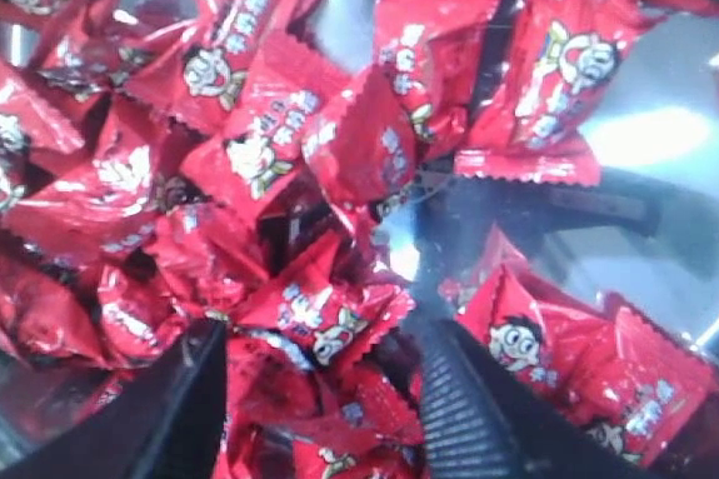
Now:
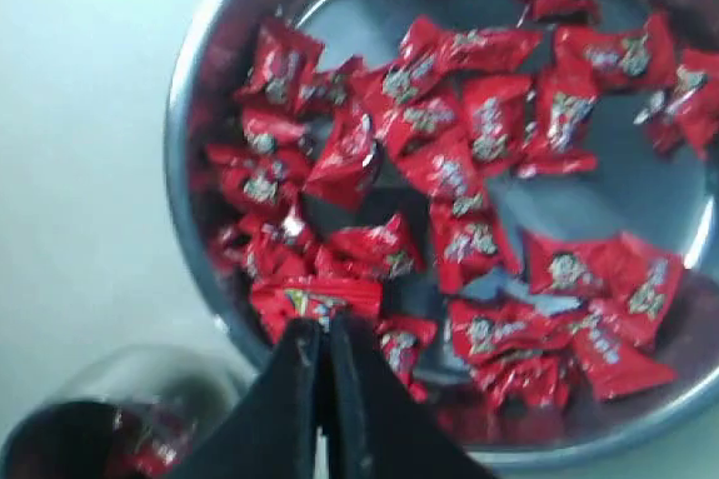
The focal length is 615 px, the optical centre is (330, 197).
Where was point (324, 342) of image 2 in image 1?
on the gripper
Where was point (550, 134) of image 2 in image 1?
[521, 111]
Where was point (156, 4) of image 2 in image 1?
out of view
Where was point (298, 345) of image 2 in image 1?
on the gripper
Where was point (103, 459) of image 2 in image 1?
out of view
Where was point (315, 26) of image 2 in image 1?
out of view
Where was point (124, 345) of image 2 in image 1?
out of view
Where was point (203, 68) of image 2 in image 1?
out of view
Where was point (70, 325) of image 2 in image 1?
out of view
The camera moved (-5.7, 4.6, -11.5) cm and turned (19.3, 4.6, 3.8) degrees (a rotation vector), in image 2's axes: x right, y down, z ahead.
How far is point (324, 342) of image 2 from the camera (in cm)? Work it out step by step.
In image 1: it moves with the camera, so can't triangulate
Estimated depth ~ 10.4 cm
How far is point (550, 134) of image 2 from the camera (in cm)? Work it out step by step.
In image 1: (521, 111)
Lens distortion: small
Without the rotation = (521, 111) rotated by (-19.3, -4.6, -3.8) degrees = (470, 309)
Disparity in y = 309 - 134 = 175 px
Pixels from centre = 309 - 197 = 112 px
Depth = (focal length * move down - pixels from centre * move ahead) / disparity = (615 * 4.6 - 112 * (-11.5)) / 175 = (2829 - (-1288)) / 175 = 4117 / 175 = 23.5 cm
